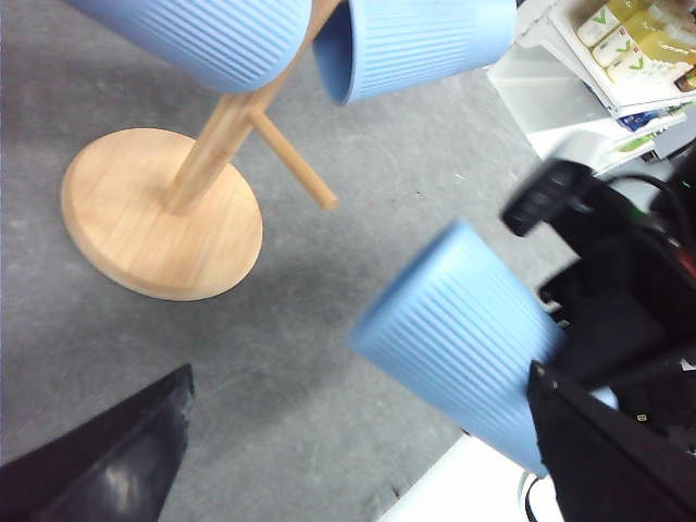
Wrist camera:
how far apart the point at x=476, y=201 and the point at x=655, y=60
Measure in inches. Just about 46.5 inches.
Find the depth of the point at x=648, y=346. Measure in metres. Estimated at 0.214 metres.
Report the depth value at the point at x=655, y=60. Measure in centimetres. About 147.8 centimetres from the camera.
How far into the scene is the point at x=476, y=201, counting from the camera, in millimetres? Roughly 690 millimetres.
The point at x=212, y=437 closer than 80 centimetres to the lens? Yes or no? yes
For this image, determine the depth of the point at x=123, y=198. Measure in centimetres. It's about 36.7 centimetres away.
